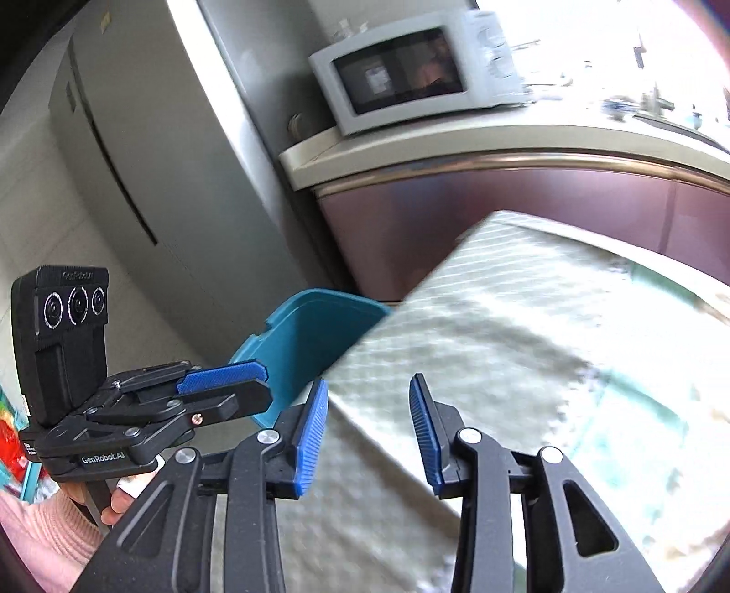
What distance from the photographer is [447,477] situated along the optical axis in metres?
0.064

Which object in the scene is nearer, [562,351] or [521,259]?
[562,351]

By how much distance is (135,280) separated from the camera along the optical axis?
90.7 cm

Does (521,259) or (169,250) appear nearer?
(521,259)

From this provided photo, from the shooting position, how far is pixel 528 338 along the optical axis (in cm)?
16.8

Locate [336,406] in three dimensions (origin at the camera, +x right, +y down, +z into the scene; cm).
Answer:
(-2.0, 6.1, 18.1)

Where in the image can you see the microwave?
[411,69]

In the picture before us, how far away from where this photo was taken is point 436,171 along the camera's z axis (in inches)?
16.23

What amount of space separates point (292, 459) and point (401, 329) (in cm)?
15.4

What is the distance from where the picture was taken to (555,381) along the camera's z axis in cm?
14.0

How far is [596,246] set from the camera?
193 mm

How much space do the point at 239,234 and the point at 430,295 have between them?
0.467m

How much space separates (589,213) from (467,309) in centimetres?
38.5

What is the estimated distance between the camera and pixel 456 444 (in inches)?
2.95

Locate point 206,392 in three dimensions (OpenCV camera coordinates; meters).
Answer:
(-0.076, 0.036, 0.114)

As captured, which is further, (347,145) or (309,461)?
(347,145)

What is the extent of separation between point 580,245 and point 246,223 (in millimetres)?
550

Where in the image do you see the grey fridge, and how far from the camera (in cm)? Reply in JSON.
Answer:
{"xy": [151, 160], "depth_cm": 42.4}

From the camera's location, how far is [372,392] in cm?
18.3
